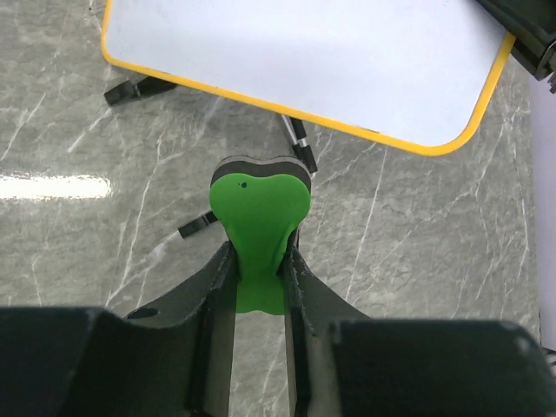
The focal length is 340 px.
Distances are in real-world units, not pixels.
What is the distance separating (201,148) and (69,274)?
0.183 metres

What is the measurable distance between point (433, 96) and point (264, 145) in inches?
9.37

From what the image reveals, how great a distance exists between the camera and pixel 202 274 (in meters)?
0.111

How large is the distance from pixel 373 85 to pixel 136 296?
0.980ft

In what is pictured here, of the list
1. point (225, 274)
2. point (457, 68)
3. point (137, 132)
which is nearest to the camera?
point (225, 274)

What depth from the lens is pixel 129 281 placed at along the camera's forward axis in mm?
347

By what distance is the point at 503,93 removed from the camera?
0.632 metres

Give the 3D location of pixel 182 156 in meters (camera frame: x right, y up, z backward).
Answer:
(-0.103, 0.059, -0.373)

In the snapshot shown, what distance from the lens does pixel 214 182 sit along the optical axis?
12.0 cm

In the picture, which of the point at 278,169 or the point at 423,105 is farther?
the point at 423,105

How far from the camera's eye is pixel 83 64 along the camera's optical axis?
1.093ft

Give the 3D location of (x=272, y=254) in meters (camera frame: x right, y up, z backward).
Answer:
(-0.002, -0.017, -0.137)

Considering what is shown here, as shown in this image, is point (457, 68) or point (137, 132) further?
point (137, 132)

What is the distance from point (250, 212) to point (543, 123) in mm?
811

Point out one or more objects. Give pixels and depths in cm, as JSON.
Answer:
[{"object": "green eraser", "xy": [259, 208], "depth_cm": 12.5}]

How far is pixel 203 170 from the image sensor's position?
15.08 inches

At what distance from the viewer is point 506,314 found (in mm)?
621

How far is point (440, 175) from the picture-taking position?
550 mm
